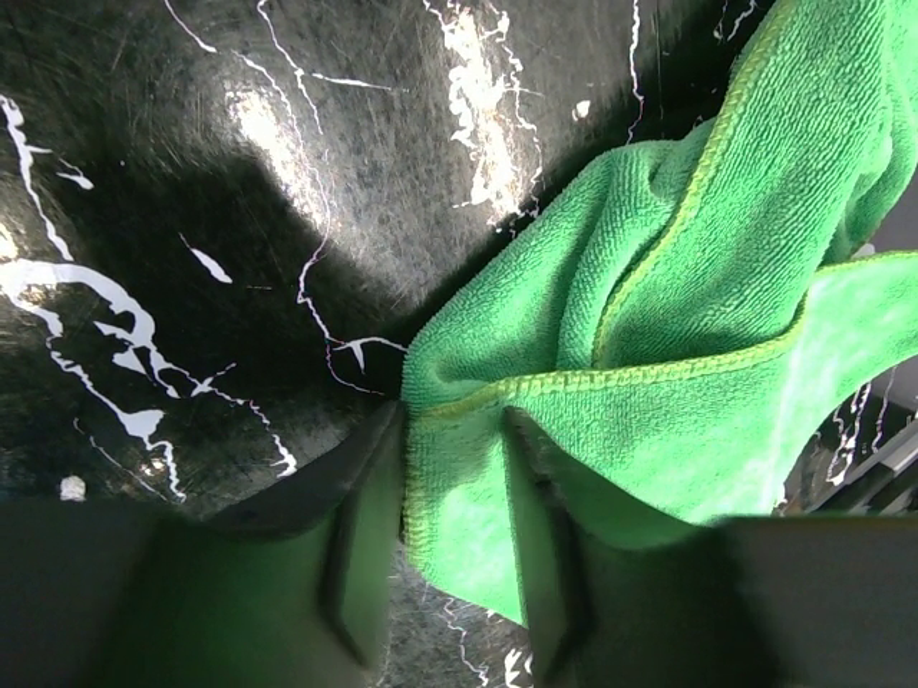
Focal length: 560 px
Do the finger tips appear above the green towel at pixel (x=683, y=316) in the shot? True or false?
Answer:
False
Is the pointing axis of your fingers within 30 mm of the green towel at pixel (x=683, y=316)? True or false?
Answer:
False
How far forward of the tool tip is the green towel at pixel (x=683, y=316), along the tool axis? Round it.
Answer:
3 cm
